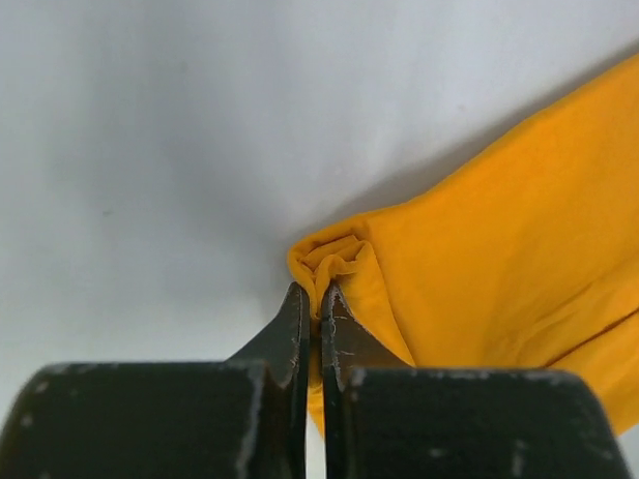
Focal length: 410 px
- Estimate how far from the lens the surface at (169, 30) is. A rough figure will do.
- 12 centimetres
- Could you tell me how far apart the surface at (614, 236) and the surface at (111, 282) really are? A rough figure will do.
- 23 centimetres
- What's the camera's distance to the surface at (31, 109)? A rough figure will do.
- 11 centimetres
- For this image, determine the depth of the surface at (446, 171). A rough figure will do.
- 16 centimetres
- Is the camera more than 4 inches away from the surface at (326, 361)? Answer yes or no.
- No
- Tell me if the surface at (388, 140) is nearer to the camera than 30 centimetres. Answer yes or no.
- Yes
